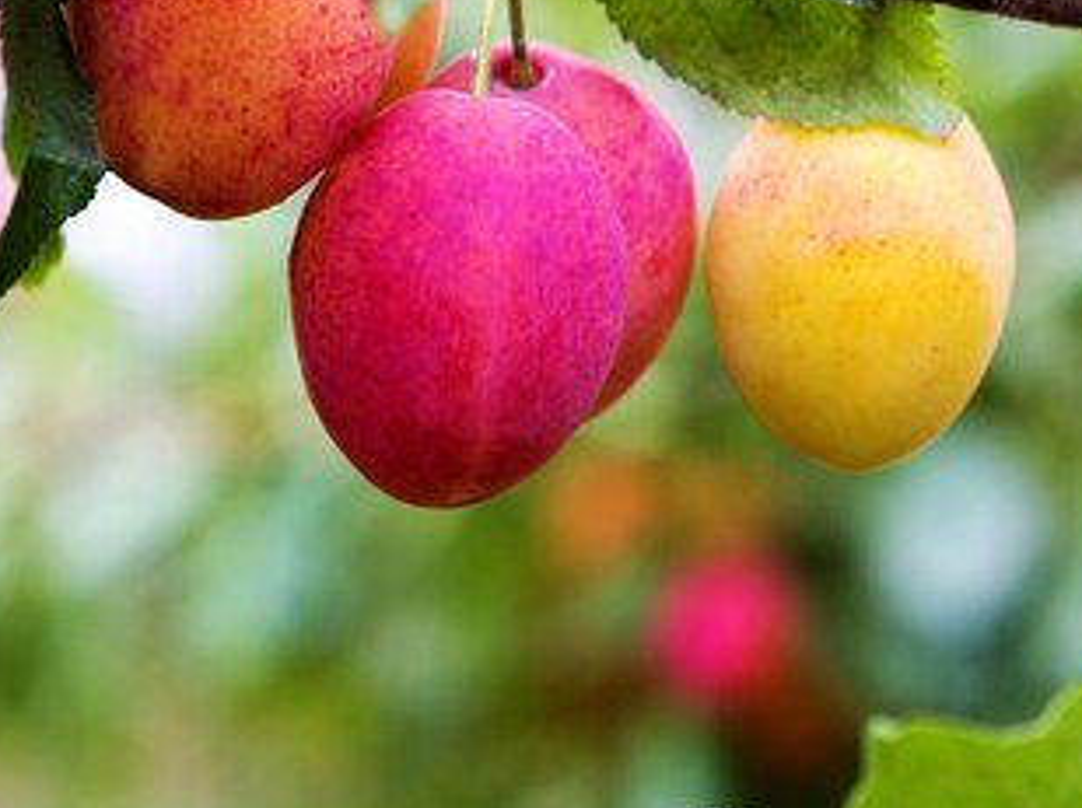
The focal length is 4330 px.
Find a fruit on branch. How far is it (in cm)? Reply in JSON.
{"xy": [456, 295], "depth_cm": 52.0}
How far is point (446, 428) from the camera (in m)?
0.523
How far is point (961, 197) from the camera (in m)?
0.577
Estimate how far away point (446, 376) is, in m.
0.521
